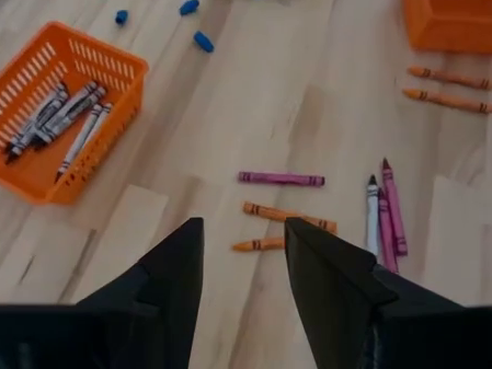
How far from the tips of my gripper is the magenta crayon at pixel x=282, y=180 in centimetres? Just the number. 22.4
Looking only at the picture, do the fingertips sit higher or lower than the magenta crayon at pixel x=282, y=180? lower
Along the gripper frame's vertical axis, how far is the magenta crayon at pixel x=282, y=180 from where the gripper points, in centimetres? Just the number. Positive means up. -6.0
